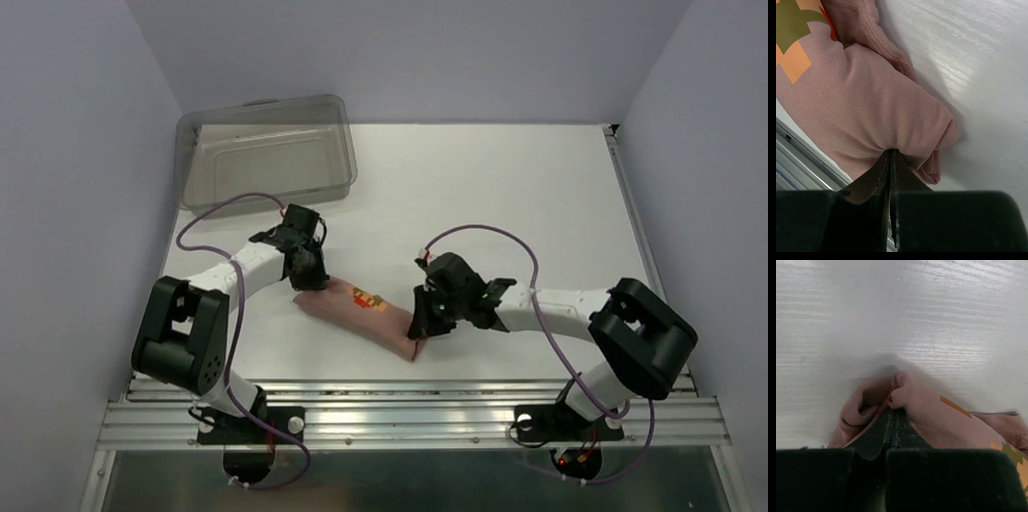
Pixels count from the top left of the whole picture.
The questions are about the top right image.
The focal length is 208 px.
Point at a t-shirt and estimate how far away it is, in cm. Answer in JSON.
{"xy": [872, 94], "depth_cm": 11.6}
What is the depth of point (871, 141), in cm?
12.7
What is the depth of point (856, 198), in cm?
6.9
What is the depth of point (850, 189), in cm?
8.0
